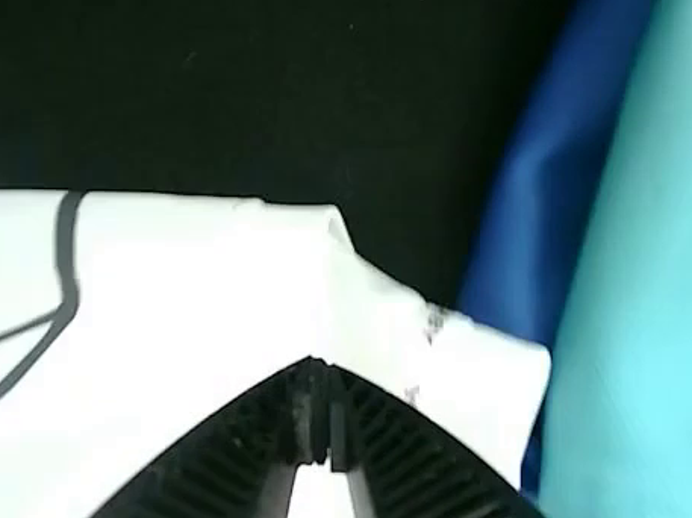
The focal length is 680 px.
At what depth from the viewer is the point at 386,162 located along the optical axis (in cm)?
16.5

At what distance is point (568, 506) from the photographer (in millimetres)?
139

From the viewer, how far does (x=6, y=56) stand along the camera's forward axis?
15.9cm

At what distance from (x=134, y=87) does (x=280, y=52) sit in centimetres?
3.5

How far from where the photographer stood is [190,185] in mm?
164

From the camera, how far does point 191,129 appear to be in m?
0.163

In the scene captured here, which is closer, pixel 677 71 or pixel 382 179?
pixel 677 71

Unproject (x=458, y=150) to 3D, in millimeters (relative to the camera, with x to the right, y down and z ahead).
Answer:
(27, -26, 164)

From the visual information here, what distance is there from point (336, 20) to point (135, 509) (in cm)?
11.5

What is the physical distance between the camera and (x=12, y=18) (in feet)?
0.519

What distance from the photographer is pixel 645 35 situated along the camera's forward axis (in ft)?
0.437

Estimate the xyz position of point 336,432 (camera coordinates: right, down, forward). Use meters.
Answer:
(-0.002, 0.030, 0.116)

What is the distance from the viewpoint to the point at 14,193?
0.161 metres

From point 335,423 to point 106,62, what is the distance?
10.0 cm

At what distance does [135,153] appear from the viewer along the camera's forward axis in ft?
0.535

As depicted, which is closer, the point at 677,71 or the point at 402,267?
the point at 677,71

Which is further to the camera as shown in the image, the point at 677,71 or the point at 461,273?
the point at 461,273

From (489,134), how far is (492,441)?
0.237 feet

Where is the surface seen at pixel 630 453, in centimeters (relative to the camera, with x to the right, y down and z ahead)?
(5.6, 3.8, 13.1)

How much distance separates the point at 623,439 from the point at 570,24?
0.092m
